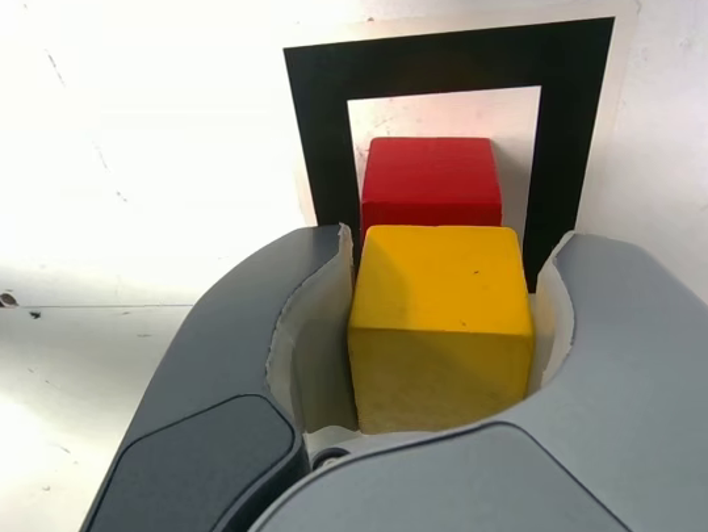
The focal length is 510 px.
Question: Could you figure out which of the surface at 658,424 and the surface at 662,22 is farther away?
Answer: the surface at 662,22

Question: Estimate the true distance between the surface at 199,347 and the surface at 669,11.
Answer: 15.2 centimetres

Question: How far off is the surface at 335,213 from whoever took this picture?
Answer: 19.8 centimetres

